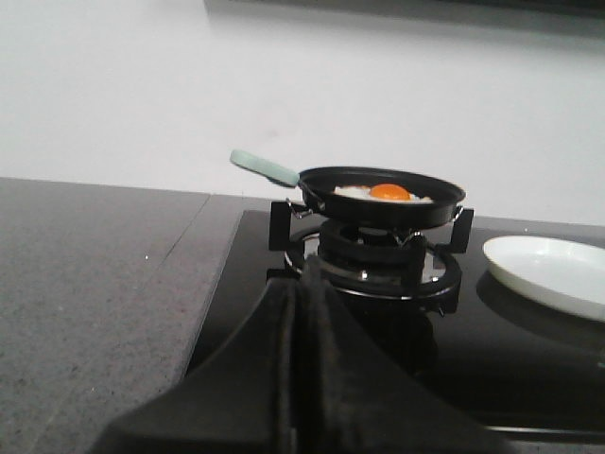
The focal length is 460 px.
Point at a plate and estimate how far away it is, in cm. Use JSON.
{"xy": [558, 273], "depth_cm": 49.0}
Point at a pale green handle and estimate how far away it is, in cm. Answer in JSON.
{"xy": [278, 174], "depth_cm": 38.9}
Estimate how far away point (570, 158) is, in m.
0.731
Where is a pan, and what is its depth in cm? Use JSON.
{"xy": [355, 175], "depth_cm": 53.5}
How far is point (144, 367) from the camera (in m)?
0.293
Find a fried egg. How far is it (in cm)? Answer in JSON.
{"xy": [381, 193], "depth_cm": 46.9}
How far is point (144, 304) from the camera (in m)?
0.371
